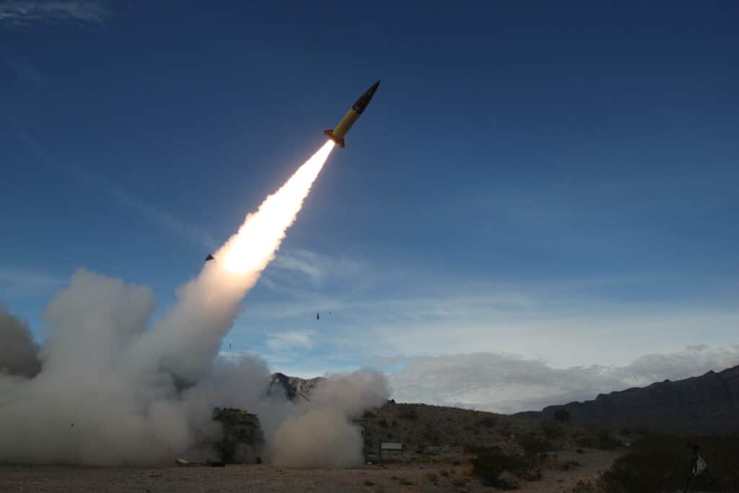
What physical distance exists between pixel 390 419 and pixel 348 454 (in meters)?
21.9

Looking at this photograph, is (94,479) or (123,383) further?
(123,383)

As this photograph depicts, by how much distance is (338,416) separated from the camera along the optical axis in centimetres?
3200

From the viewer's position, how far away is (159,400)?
1204 inches

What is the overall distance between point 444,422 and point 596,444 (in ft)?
41.1

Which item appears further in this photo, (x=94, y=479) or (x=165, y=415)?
(x=165, y=415)

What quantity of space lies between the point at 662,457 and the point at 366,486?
12.7 metres

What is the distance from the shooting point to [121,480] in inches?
843

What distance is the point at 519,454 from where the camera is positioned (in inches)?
1487

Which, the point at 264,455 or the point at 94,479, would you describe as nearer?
the point at 94,479

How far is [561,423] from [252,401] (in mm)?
35064

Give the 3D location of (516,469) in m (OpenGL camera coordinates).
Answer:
(7.14, -10.85, -28.02)

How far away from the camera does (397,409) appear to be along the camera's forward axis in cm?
5575

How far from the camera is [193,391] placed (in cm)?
3241

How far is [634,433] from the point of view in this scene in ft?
189

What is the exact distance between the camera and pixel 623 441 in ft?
165

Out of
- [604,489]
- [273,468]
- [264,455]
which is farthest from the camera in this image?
[264,455]

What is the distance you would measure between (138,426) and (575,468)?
77.7ft

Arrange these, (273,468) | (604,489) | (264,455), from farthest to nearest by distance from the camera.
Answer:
(264,455) → (273,468) → (604,489)

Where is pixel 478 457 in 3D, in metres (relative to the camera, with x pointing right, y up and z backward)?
(4.96, -9.66, -26.33)

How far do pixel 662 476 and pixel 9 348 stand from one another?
34.3 metres

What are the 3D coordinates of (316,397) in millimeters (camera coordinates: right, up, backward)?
(-3433, -9762, -37281)

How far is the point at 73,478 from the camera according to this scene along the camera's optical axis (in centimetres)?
2136
